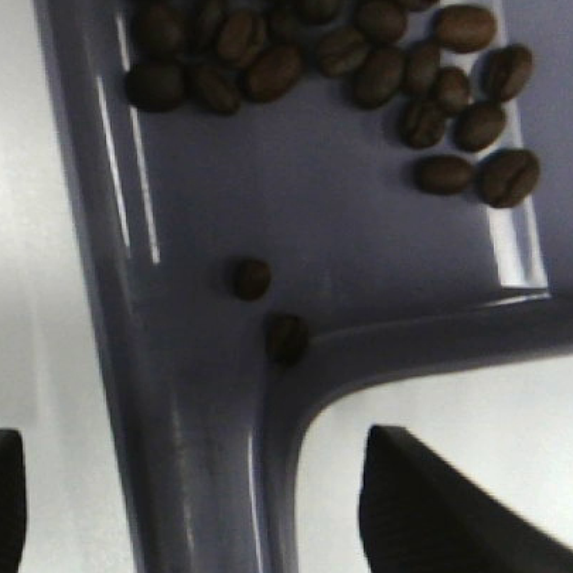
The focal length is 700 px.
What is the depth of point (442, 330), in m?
0.138
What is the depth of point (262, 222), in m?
0.131
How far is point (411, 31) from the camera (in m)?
0.126
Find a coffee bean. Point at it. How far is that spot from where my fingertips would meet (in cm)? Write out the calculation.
Where the fingertips would meet: at (192, 478), depth ≈ 12.1 cm
Coffee bean: at (511, 173), depth ≈ 13.1 cm
Ahead = object depth - fingertip depth = 13.1 - 12.1 = 1.0 cm
Right of the fingertips ≈ 5.9 cm
Down from the fingertips ≈ -5.4 cm
Straight-line distance = √(ahead² + right² + down²) = √(1.0² + 5.9² + (-5.4)²) = 8.1 cm
